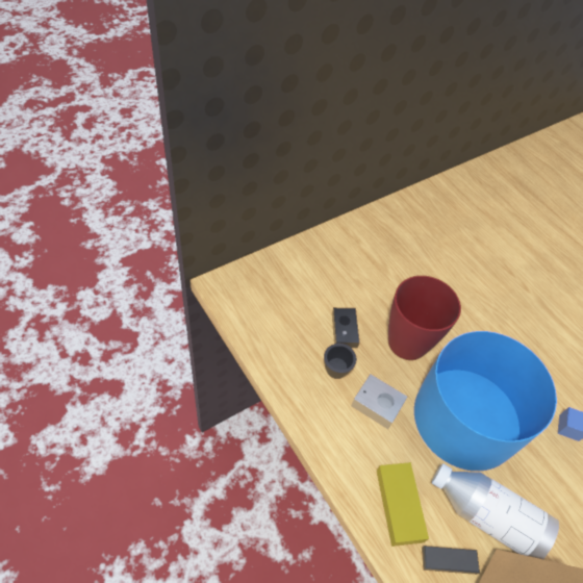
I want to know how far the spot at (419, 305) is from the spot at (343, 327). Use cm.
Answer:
12.3
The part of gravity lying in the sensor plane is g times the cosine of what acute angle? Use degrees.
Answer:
54
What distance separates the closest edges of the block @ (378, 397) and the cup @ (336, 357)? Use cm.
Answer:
2.5
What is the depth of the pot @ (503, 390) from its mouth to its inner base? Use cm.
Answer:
11.2
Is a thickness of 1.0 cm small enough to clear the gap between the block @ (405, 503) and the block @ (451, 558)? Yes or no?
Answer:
no
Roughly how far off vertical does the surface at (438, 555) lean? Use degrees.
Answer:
90
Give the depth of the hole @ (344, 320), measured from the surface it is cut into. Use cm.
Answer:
1.6
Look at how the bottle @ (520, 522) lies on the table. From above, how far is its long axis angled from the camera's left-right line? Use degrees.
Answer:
33
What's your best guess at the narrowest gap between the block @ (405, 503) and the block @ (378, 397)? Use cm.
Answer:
5.7
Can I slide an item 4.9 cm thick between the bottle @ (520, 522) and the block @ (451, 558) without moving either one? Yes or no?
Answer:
no
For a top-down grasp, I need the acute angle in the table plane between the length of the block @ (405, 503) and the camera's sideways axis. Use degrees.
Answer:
83
